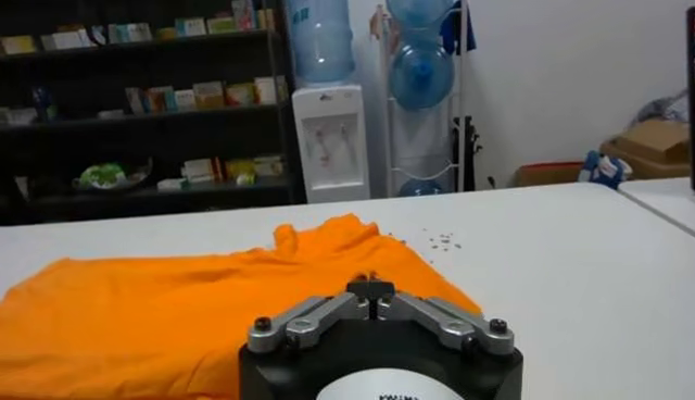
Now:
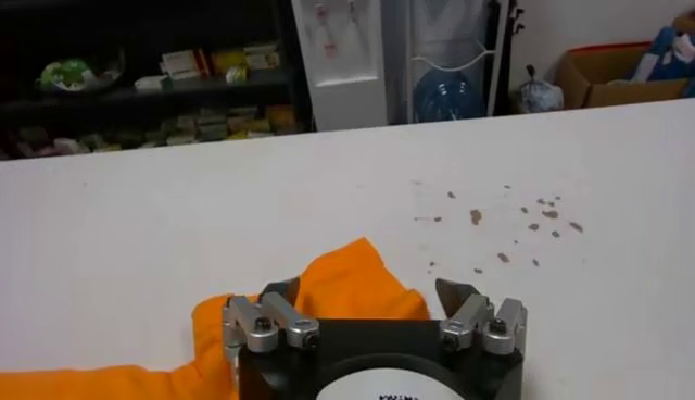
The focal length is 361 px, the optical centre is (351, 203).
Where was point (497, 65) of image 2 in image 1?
[462, 175]
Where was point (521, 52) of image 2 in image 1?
[482, 167]
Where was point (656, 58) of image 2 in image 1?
[589, 173]
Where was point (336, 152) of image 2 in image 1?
[322, 214]
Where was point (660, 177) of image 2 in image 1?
[513, 224]
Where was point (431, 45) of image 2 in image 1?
[407, 160]
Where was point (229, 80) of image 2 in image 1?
[239, 183]
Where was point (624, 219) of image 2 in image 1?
[486, 242]
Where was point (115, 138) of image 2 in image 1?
hidden
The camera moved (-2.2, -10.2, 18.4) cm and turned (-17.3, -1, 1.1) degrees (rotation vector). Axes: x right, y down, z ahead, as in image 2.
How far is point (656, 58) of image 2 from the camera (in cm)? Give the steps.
Match in image 1: (589, 173)
Lens distortion: small
Without the rotation = (589, 173) rotated by (17.3, 1, -1.1) degrees = (615, 50)
Parallax in x = 615 - 656 = -41 px
Pixels from centre = 615 - 351 = 264 px
Depth = (focal length * move right - pixels from centre * move ahead) / parallax = (361 * (-2.2) - 264 * 18.4) / (-41) = (-794.2 - 4857.6) / (-41) = -5651.8 / (-41) = 137.8 cm
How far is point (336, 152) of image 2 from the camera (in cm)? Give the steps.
Match in image 1: (322, 214)
Lens distortion: small
Without the rotation = (322, 214) rotated by (17.3, 1, -1.1) degrees = (327, 103)
Parallax in y = 103 - 152 = -49 px
Pixels from centre = 103 - 203 = -100 px
Depth = (focal length * move down - pixels from centre * move ahead) / parallax = (361 * (-10.2) - (-100) * 18.4) / (-49) = (-3682.2 - (-1840)) / (-49) = -1842.2 / (-49) = 37.6 cm
